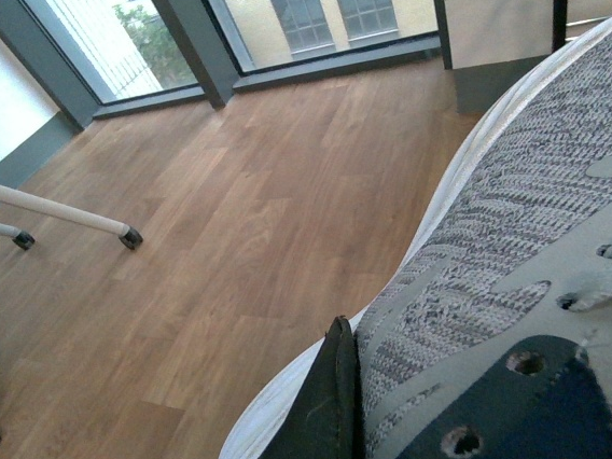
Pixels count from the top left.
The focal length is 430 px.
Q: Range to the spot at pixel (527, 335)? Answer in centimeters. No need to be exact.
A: 7 centimeters or so.
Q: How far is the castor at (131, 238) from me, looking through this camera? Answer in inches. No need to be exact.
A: Estimated at 46 inches.
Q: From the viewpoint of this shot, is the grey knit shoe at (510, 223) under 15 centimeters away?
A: yes
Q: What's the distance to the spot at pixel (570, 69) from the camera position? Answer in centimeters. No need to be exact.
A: That's 13 centimeters.
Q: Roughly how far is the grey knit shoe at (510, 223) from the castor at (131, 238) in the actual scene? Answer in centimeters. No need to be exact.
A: Best guess: 119 centimeters.
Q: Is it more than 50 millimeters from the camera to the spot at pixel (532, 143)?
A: yes
